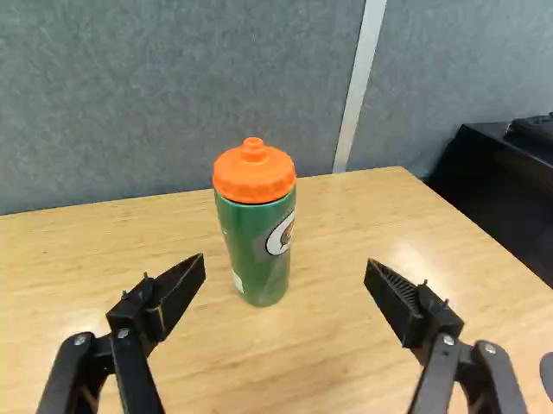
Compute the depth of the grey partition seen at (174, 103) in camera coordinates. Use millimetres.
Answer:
Estimated at 369 millimetres.
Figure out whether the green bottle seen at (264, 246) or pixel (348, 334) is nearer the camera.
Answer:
The green bottle seen at (264, 246), it seems.
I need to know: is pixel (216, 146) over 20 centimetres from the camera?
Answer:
Yes
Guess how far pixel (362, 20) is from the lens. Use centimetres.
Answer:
Looks like 35.7 centimetres.
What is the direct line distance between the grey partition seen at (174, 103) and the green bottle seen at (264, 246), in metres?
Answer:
Looks like 0.347 metres.
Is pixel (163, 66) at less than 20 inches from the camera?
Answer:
Yes
